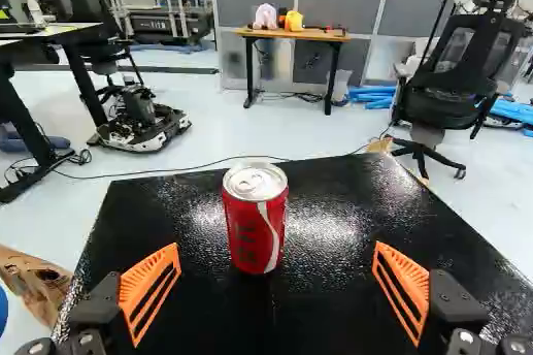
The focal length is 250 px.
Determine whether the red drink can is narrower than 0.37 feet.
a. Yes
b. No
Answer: a
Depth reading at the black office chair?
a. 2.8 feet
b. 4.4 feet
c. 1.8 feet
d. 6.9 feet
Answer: b
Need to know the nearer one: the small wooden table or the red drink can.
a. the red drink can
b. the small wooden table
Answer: a
